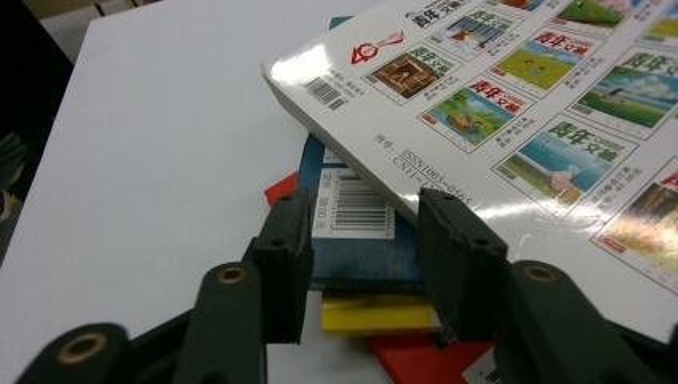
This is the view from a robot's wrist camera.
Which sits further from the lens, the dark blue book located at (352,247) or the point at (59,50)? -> the point at (59,50)
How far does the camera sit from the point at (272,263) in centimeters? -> about 7.5 centimeters
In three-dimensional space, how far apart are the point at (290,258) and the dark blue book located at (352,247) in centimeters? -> about 5.1 centimeters
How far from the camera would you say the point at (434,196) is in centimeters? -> about 9.1 centimeters
